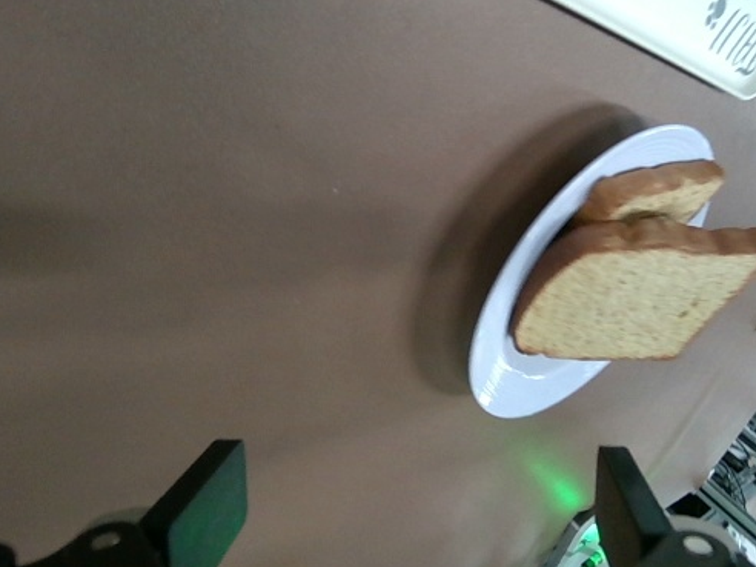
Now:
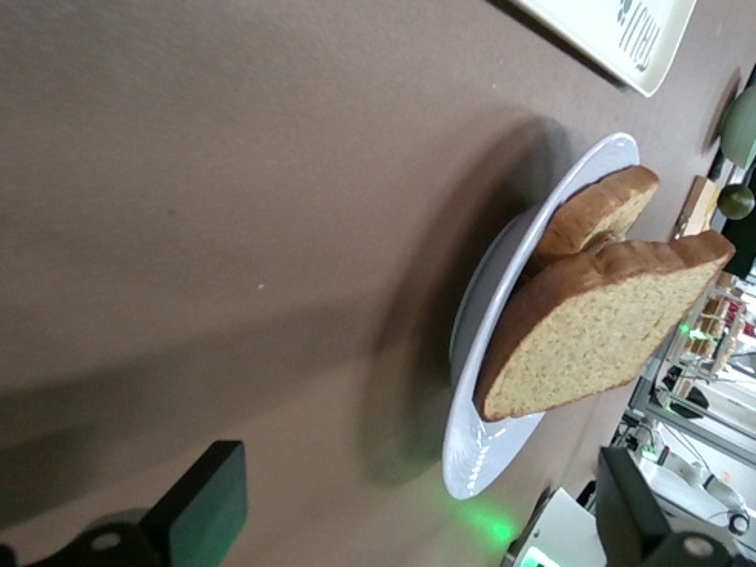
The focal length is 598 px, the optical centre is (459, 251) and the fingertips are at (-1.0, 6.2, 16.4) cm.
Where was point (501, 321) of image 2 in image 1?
[537, 266]
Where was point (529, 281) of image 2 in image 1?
[562, 236]
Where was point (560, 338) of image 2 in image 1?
[585, 290]
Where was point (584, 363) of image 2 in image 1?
[615, 322]
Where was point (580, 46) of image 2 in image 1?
[645, 46]
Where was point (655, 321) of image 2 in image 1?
[691, 301]
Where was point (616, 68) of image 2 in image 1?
[698, 68]
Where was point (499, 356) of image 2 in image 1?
[529, 294]
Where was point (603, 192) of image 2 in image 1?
[653, 176]
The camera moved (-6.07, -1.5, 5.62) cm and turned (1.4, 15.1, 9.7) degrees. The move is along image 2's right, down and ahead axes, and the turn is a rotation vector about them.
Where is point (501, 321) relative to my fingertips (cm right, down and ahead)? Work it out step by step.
Same point in image 1: (537, 266)
Lens distortion: small
With the camera's turn undone = (537, 266) rotated by (-1.4, -15.1, -9.7) degrees = (382, 281)
Shift in x = 382 - 501 = -119 px
Pixels from centre = 382 - 459 = -77 px
Depth = (focal length · move right - pixels from centre · move ahead) / shift = (598 · (-6.07) - (-77) · 5.62) / (-119) = (-3629.86 - (-432.74)) / (-119) = -3197.12 / (-119) = 26.9 cm
Right of the camera = (x - centre x) · depth / focal length = (501 - 459) · 26.9 / 598 = 1.9 cm
Down from the camera = (y - centre y) · depth / focal length = (321 - 251) · 26.9 / 598 = 3.1 cm
From the fingertips = (right, down, depth) - fingertips = (1.9, 3.1, 26.9) - (-1.0, 6.2, 16.4) = (2.9, -3.1, 10.5) cm
Between the fingers? no
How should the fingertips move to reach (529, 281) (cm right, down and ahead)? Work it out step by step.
Same point in image 1: (562, 236)
Lens distortion: small
With the camera's turn undone = (562, 236) rotated by (-1.4, -15.1, -9.7) degrees = (401, 247)
Shift in x = 401 - 529 = -128 px
Pixels from centre = 401 - 459 = -58 px
Depth = (focal length · move right - pixels from centre · move ahead) / shift = (598 · (-6.07) - (-58) · 5.62) / (-128) = (-3629.86 - (-325.96)) / (-128) = -3303.9 / (-128) = 25.8 cm
Right of the camera = (x - centre x) · depth / focal length = (529 - 459) · 25.8 / 598 = 3.0 cm
Down from the camera = (y - centre y) · depth / focal length = (281 - 251) · 25.8 / 598 = 1.3 cm
From the fingertips = (right, down, depth) - fingertips = (3.0, 1.3, 25.8) - (-1.0, 6.2, 16.4) = (4.0, -4.9, 9.4) cm
Between the fingers? no
